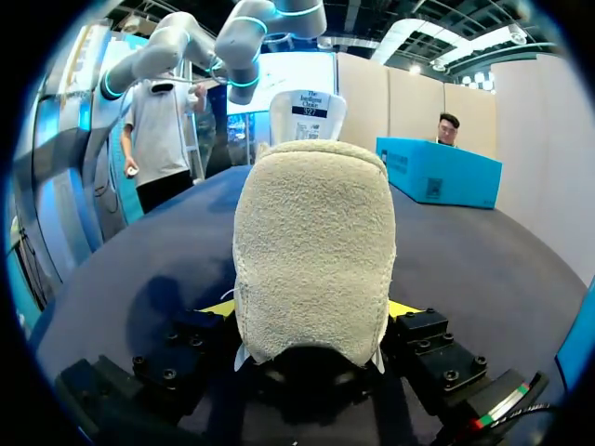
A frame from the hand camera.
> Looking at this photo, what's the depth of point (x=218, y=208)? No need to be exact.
361 millimeters.
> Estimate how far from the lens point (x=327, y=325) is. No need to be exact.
62 millimeters.
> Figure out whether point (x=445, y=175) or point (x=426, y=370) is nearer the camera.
Point (x=426, y=370).
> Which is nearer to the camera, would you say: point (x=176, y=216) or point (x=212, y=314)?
Point (x=212, y=314).
